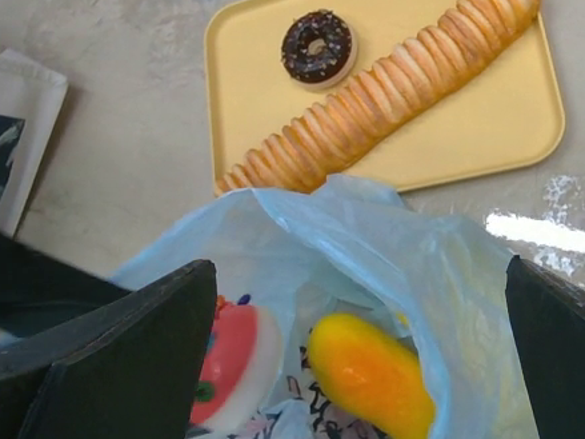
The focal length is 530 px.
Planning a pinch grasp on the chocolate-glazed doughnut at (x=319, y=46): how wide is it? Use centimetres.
Probably around 6.5 cm.

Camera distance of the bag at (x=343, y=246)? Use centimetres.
25.3 cm or so.

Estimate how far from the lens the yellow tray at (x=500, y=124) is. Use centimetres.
Looks like 41.9 cm.

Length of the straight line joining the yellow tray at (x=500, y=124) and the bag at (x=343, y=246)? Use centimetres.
It comes to 22.1 cm.

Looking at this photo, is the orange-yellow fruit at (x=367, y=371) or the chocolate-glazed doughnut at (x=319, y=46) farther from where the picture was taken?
The farther one is the chocolate-glazed doughnut.

